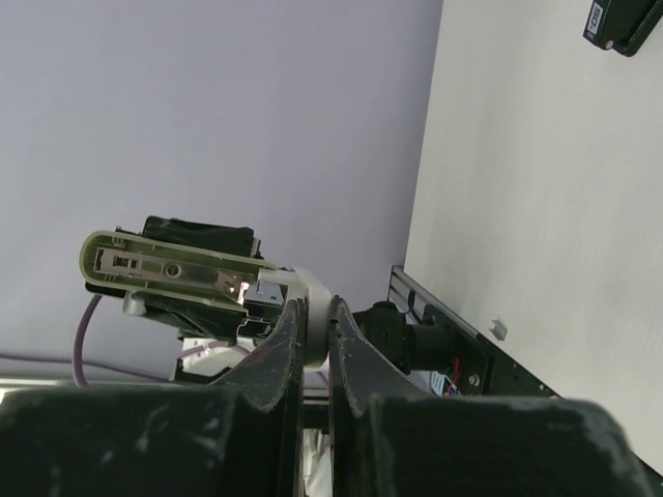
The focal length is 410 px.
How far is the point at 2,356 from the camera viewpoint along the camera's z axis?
782 mm

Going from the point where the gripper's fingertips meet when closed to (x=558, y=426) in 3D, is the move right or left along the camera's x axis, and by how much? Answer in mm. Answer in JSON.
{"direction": "right", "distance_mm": 22}

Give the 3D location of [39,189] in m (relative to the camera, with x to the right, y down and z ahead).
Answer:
(-0.531, -0.113, 0.731)

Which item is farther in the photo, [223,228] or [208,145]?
[208,145]

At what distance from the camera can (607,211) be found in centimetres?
32.8

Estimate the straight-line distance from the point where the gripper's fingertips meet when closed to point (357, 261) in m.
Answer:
0.701

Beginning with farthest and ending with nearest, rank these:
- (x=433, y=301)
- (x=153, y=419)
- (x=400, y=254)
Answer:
(x=400, y=254) > (x=433, y=301) > (x=153, y=419)

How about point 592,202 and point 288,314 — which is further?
point 592,202

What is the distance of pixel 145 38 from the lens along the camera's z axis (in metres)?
0.706

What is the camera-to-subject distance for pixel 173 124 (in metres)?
0.742

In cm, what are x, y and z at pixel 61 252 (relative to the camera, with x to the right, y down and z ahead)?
(-50.9, 0.0, 75.9)

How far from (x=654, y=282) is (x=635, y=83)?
0.155m

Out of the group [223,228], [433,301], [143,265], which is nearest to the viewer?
[143,265]

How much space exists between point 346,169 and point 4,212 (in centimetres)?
63.5

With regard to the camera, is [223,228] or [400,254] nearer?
[223,228]

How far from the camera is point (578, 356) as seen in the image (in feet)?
1.134

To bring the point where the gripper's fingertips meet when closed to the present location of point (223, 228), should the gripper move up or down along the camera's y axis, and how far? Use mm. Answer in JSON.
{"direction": "up", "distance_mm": 36}

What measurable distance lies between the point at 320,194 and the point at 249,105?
0.214m

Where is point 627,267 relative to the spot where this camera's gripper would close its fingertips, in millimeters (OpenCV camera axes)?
(229, -8, 156)

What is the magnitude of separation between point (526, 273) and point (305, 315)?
36.6cm

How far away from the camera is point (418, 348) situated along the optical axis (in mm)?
529

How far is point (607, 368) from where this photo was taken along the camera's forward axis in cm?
31.6

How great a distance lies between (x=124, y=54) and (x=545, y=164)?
0.702 m

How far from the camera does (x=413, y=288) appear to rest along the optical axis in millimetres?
729

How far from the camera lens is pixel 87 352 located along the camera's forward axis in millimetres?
790

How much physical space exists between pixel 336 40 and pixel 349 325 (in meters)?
0.762

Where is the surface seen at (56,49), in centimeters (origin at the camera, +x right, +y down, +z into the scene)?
(-47.2, -34.8, 68.9)
